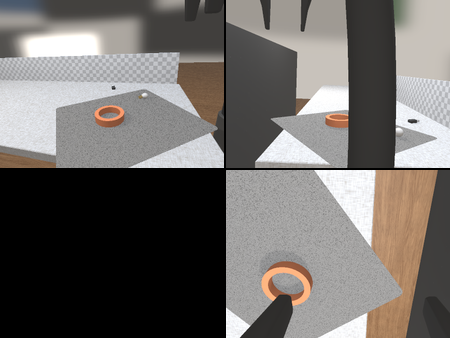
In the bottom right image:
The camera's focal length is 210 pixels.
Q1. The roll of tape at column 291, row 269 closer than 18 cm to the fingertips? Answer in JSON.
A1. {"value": false}

